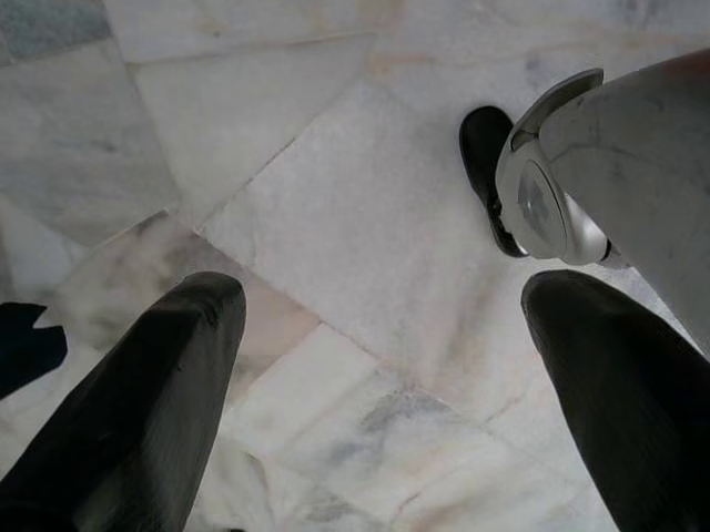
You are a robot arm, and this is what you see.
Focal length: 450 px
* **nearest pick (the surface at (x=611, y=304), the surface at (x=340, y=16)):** the surface at (x=611, y=304)
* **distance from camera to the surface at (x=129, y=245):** 67.7 centimetres
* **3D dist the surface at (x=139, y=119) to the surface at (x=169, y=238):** 16.9 centimetres
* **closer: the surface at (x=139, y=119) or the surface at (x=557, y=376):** the surface at (x=557, y=376)
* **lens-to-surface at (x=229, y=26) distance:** 55.5 centimetres
